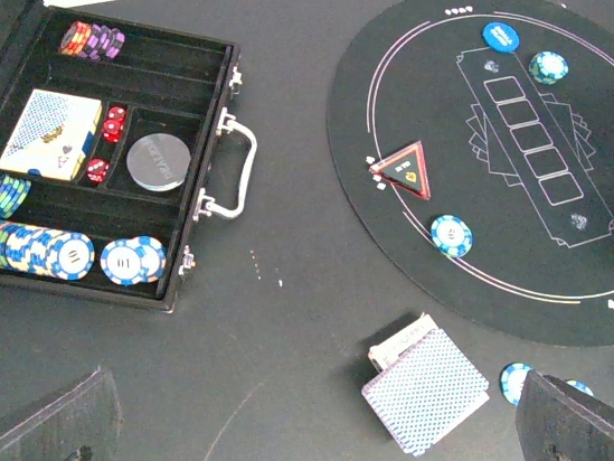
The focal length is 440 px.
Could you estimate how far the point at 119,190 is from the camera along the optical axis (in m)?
0.406

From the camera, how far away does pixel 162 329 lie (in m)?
0.387

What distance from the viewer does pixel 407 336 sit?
0.386m

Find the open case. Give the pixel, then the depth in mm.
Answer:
[197, 188], 405 mm

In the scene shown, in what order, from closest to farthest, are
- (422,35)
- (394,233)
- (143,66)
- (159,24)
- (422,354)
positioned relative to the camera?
1. (422,354)
2. (394,233)
3. (143,66)
4. (159,24)
5. (422,35)

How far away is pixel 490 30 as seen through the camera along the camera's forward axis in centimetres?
57.2

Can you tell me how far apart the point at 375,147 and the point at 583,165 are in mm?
250

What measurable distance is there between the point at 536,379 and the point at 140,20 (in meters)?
0.570

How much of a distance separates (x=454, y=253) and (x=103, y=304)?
0.333 metres

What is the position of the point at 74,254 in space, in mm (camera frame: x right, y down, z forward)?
(-195, 20, 369)

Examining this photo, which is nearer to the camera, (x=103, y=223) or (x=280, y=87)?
(x=103, y=223)

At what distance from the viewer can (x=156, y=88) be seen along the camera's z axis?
1.534 ft

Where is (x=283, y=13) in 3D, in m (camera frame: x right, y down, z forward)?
(-0.029, -0.267, 0.551)

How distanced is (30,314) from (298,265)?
239 mm

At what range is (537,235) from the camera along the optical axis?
46.2 centimetres

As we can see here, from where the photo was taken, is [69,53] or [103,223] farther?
[69,53]

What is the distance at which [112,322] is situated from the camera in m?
0.385

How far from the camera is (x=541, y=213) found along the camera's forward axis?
47.4cm
